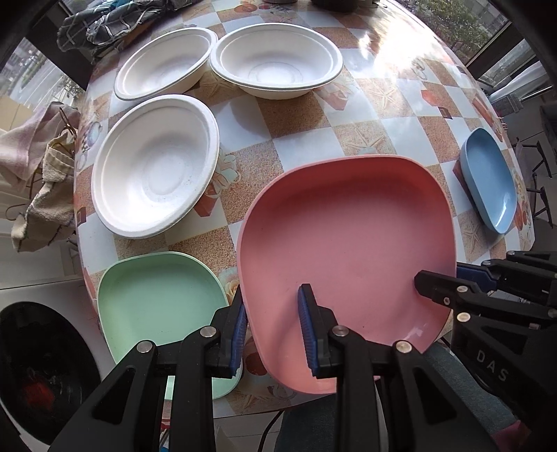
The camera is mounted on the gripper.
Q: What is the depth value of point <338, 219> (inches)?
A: 4.7 in
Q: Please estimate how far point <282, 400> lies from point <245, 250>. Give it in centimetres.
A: 17.6 cm
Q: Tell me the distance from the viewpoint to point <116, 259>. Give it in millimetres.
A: 176 mm
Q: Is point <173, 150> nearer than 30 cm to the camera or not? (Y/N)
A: Y
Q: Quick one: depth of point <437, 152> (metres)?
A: 0.191 m
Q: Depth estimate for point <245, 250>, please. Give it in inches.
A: 4.1 in
